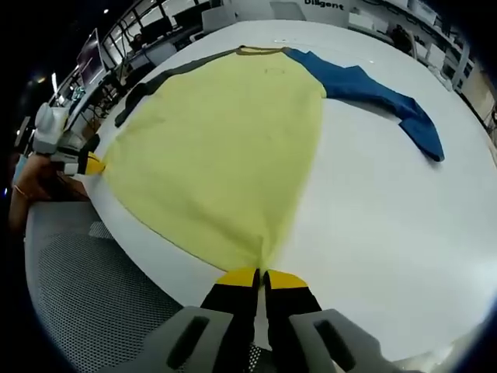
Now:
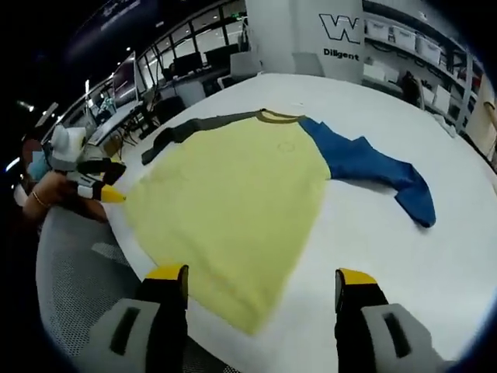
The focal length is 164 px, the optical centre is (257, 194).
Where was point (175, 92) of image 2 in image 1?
[146, 58]
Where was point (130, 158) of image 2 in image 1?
[104, 128]
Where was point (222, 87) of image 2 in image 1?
[195, 40]
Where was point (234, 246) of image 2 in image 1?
[225, 176]
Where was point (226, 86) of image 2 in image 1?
[199, 38]
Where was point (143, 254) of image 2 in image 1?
[125, 215]
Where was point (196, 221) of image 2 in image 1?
[177, 159]
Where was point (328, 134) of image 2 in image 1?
[318, 61]
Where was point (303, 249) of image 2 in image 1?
[310, 170]
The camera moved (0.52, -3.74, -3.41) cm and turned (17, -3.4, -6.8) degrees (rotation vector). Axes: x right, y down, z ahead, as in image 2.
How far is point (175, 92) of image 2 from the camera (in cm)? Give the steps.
In image 1: (146, 58)
Lens distortion: too large to triangulate
Depth by eye: about 187.4 cm
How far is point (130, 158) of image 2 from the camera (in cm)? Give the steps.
In image 1: (104, 128)
Lens distortion: too large to triangulate
Depth by eye: about 41.6 cm
